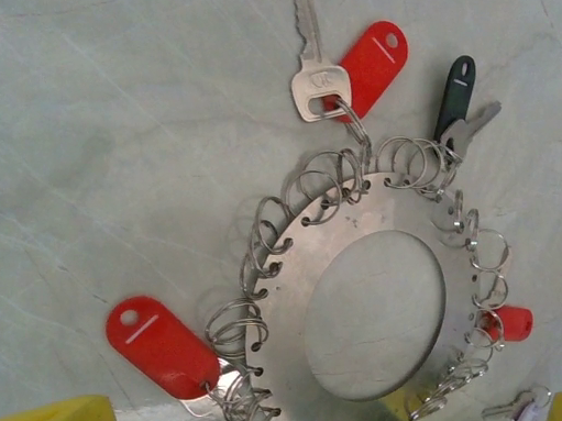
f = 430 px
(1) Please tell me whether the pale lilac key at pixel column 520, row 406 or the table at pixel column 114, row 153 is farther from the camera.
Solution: pale lilac key
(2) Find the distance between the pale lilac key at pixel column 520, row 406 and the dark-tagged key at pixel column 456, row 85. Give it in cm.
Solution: 21.9
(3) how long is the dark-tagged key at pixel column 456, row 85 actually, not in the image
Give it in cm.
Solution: 3.2
